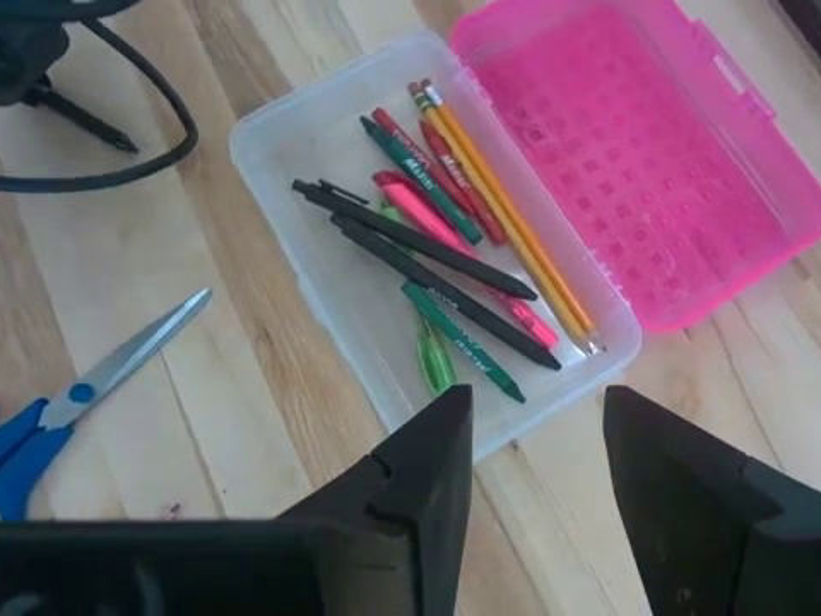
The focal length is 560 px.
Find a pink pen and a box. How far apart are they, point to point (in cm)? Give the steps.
Pink pen: at (389, 180), depth ≈ 31.3 cm
Box: at (613, 112), depth ≈ 34.2 cm
Gap in the image plane ≈ 14.1 cm
Depth gap = 34.2 − 31.3 = 2.9 cm
Straight-line distance = √(gap in the image plane² + depth gap²) = √(14.1² + 2.9²) = 14.4 cm
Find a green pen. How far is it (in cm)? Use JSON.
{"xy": [389, 144], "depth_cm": 32.0}
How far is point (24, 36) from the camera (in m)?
0.23
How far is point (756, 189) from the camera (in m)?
0.33
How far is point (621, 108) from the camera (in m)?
0.34
